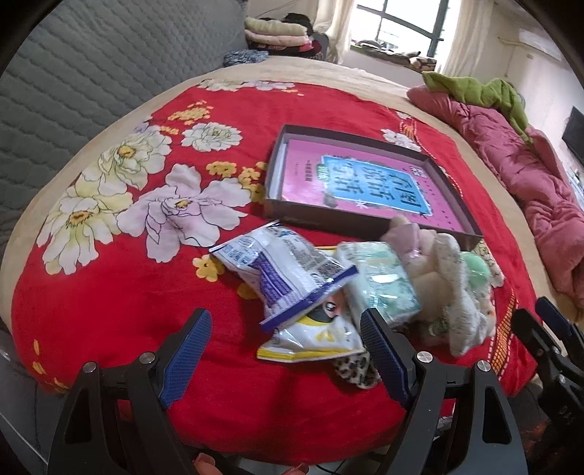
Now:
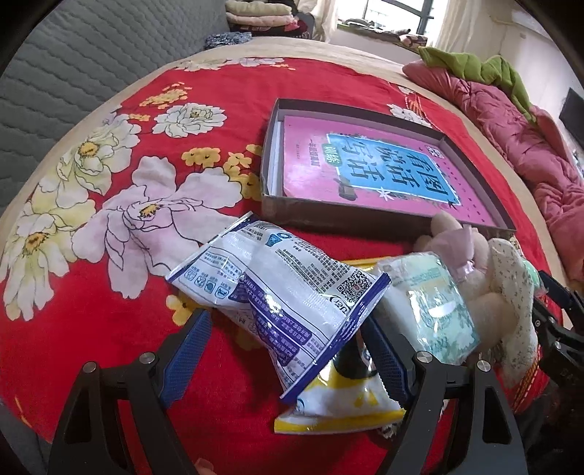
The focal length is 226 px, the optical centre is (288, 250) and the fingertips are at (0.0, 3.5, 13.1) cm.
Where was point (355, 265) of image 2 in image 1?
[326, 249]
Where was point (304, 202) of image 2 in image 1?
[293, 204]
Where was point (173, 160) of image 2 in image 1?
[199, 169]
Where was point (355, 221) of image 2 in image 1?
[332, 221]
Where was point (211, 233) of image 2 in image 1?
[228, 222]
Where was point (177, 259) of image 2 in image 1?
[203, 236]
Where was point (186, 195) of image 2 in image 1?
[209, 196]
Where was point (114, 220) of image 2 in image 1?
[154, 208]
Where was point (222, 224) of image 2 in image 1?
[237, 217]
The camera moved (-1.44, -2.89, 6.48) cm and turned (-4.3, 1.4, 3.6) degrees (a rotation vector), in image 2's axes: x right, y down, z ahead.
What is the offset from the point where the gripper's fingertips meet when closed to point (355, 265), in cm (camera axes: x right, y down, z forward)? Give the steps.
In image 1: (326, 249)
Lens distortion: small
Without the rotation = (326, 249) rotated by (4.3, -1.4, -3.6) degrees = (320, 230)
Parallax in x = 320 - 355 = -35 px
Pixels from centre = 320 - 288 = 32 px
Depth = (focal length * move right - pixels from centre * move ahead) / parallax = (226 * (-1.44) - 32 * 6.48) / (-35) = (-325.44 - 207.36) / (-35) = -532.8 / (-35) = 15.2 cm
Right of the camera: about 4.7 cm
Down from the camera: about 1.0 cm
From the fingertips = (right, down, depth) - fingertips = (4.7, 1.0, 15.2) - (0.0, 3.5, 13.1) = (4.7, -2.5, 2.1) cm
Between the fingers? no
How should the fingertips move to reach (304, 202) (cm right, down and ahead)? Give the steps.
In image 1: (293, 204)
Lens distortion: small
Without the rotation = (293, 204) rotated by (4.3, -1.4, -3.6) degrees = (284, 186)
Parallax in x = 284 - 304 = -20 px
Pixels from centre = 284 - 288 = -4 px
Depth = (focal length * move right - pixels from centre * move ahead) / parallax = (226 * (-1.44) - (-4) * 6.48) / (-20) = (-325.44 - (-25.92)) / (-20) = -299.52 / (-20) = 15.0 cm
Right of the camera = (x - centre x) * depth / focal length = (304 - 288) * 15.0 / 226 = 1.1 cm
Down from the camera = (y - centre y) * depth / focal length = (202 - 250) * 15.0 / 226 = -3.2 cm
From the fingertips = (right, down, depth) - fingertips = (1.1, -3.2, 15.0) - (0.0, 3.5, 13.1) = (1.1, -6.7, 1.9) cm
Between the fingers? no
